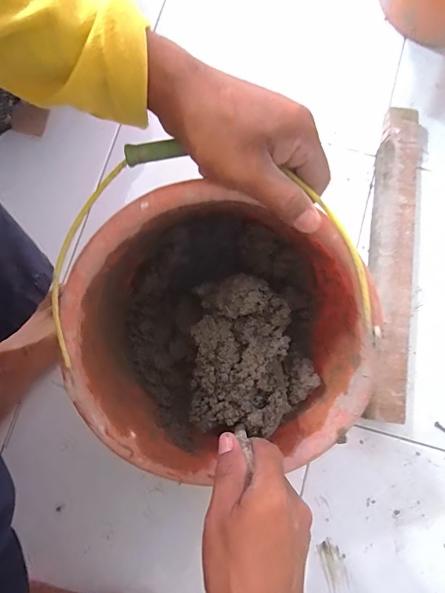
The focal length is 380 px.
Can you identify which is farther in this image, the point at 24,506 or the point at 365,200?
the point at 365,200

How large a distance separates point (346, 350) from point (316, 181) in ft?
0.570

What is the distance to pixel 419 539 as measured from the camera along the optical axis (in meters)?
0.501

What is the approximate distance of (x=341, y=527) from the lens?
502 mm

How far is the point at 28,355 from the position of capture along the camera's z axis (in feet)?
1.576

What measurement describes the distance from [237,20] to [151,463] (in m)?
0.710

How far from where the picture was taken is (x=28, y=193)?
2.125 feet

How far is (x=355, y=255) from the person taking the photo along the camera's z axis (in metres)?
0.296

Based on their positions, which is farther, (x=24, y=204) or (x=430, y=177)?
(x=24, y=204)

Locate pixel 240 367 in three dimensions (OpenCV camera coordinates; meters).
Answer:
(0.017, 0.067, 0.358)

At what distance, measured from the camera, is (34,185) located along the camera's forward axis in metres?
0.647

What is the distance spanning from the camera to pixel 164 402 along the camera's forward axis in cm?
41.5

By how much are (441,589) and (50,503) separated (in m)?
0.516

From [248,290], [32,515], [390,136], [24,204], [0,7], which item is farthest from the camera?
[24,204]

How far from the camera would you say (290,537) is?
26.8cm

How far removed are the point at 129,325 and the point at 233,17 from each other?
1.904 feet

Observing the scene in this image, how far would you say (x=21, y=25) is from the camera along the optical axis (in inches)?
8.00

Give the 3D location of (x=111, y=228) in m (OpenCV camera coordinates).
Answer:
(-0.082, -0.051, 0.285)

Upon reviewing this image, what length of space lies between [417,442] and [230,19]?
73.8cm

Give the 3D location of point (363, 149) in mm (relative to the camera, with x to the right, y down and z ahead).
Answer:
(222, -231, 601)

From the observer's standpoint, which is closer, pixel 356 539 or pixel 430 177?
pixel 356 539

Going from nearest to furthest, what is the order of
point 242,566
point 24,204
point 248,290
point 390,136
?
point 242,566 < point 248,290 < point 390,136 < point 24,204

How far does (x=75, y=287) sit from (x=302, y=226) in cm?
18.0
